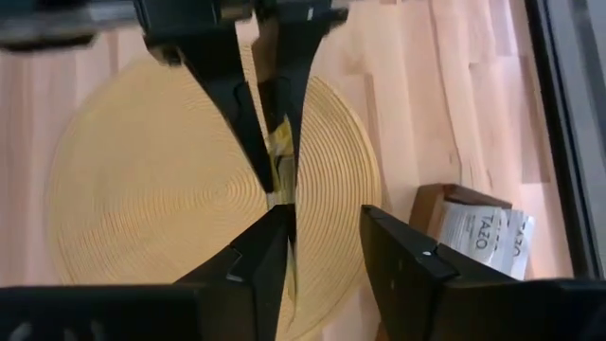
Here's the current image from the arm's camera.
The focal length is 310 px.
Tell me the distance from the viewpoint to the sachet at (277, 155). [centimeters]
It's roughly 13.4 cm from the lens.
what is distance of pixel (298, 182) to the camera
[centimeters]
Somewhere near 35.9 cm.
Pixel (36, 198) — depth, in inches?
It's about 13.0 in away.
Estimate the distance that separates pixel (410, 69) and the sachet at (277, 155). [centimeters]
Around 32.3 cm, point to point.
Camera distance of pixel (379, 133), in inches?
I'd estimate 14.8 in.
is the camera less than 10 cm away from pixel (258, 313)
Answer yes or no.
yes
